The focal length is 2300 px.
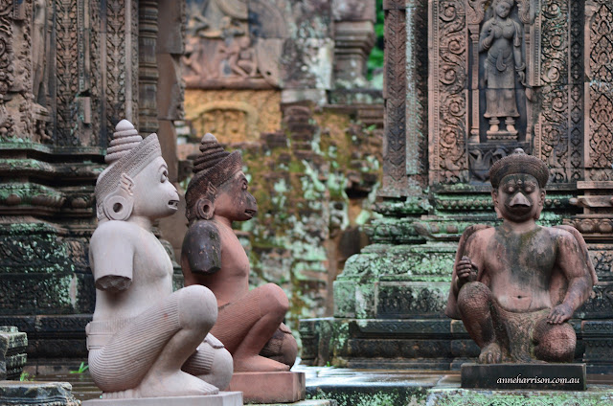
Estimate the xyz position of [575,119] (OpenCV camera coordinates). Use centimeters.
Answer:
(249, -78, 2130)

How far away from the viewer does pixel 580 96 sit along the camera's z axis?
21.3m

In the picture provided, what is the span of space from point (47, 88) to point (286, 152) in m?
18.4

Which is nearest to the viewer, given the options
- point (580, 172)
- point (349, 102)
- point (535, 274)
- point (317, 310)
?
point (535, 274)

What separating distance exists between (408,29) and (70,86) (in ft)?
12.4

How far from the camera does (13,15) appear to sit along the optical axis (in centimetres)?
2214

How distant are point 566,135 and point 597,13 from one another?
3.80 ft

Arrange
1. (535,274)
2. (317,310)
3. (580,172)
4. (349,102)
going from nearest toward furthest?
(535,274) < (580,172) < (317,310) < (349,102)

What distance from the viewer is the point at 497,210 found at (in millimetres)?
15884

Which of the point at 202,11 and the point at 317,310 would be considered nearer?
the point at 317,310

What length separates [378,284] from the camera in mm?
20689

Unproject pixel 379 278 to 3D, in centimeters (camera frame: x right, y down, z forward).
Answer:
(67, 68, 2089)

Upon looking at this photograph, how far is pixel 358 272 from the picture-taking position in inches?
841

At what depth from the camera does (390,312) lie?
20.6m

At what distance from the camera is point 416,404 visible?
16.8m

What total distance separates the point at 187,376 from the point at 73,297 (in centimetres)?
955

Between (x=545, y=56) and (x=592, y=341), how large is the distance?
3107 mm

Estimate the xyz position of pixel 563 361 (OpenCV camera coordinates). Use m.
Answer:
(1.70, 1.05, 15.17)

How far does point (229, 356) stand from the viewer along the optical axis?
42.3 feet

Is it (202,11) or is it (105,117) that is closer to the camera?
(105,117)

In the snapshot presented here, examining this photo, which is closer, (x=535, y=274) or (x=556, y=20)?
(x=535, y=274)

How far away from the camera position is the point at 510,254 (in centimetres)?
1560

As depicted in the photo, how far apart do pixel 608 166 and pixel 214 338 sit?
871cm
